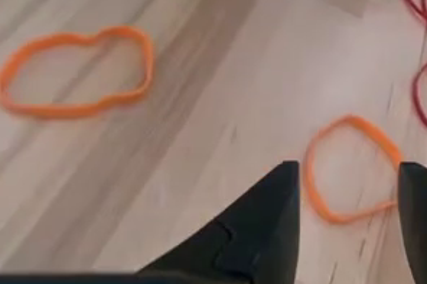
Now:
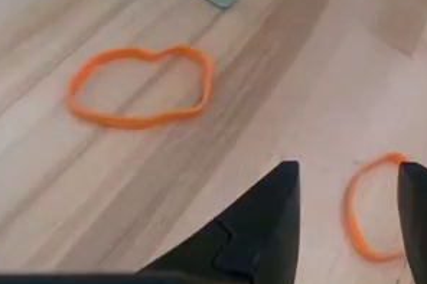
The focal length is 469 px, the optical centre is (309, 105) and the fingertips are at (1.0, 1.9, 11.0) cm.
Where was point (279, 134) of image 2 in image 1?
[230, 108]
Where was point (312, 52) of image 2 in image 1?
[258, 22]
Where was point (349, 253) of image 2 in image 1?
[311, 218]
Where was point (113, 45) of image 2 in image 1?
[43, 33]
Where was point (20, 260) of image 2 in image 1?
out of view
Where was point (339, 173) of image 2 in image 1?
[296, 140]
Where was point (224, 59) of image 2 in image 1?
[165, 37]
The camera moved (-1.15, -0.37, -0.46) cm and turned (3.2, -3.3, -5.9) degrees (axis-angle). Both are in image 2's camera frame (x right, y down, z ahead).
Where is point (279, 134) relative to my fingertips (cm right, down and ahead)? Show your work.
Match in image 1: (230, 108)
Lens distortion: small
With the camera's turn undone = (230, 108) rotated by (-3.2, 3.3, 5.9) degrees = (256, 127)
Disparity in x = 256 - 279 = -23 px
Pixels from centre = 256 - 309 = -53 px
Depth = (focal length · move right - pixels from centre · move ahead) / disparity = (469 · (-1.15) - (-53) · (-0.46)) / (-23) = (-539.35 - 24.38) / (-23) = -563.73 / (-23) = 24.5 cm
Right of the camera = (x - centre x) · depth / focal length = (279 - 309) · 24.5 / 469 = -1.6 cm
Down from the camera = (y - centre y) · depth / focal length = (134 - 105) · 24.5 / 469 = 1.5 cm
Offset = (right, down, depth) - fingertips = (-1.6, 1.5, 24.5) - (1.0, 1.9, 11.0) = (-2.6, -0.4, 13.5) cm
If I closed now, would that point be between the fingertips? no
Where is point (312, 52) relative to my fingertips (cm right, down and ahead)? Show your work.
Match in image 1: (258, 22)
Lens distortion: small
With the camera's turn undone = (258, 22) rotated by (-3.2, 3.3, 5.9) degrees = (293, 46)
Disparity in x = 293 - 312 = -19 px
Pixels from centre = 293 - 309 = -16 px
Depth = (focal length · move right - pixels from centre · move ahead) / disparity = (469 · (-1.15) - (-16) · (-0.46)) / (-19) = (-539.35 - 7.36) / (-19) = -546.71 / (-19) = 28.8 cm
Right of the camera = (x - centre x) · depth / focal length = (312 - 309) · 28.8 / 469 = 0.2 cm
Down from the camera = (y - centre y) · depth / focal length = (52 - 105) · 28.8 / 469 = -3.3 cm
Offset = (right, down, depth) - fingertips = (0.2, -3.3, 28.8) - (1.0, 1.9, 11.0) = (-0.8, -5.2, 17.8) cm
If I closed now, would that point be between the fingertips? no
